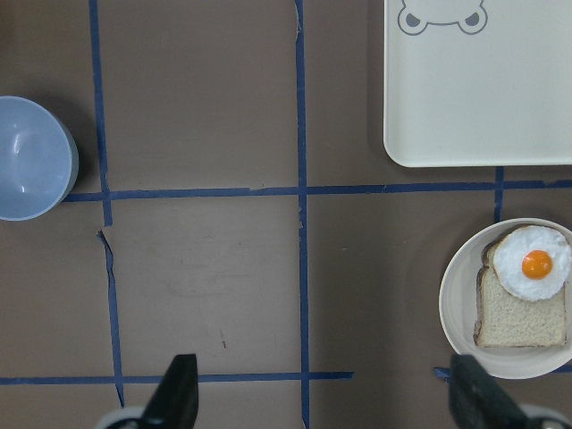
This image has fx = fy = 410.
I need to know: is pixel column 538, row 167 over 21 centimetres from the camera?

yes

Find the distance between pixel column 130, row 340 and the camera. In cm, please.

approximately 53 centimetres

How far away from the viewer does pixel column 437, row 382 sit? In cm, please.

approximately 53 centimetres

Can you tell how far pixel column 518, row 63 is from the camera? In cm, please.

approximately 49 centimetres

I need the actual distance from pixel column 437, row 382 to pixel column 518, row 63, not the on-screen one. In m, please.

approximately 0.40 metres

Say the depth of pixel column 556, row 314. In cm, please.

approximately 50 centimetres

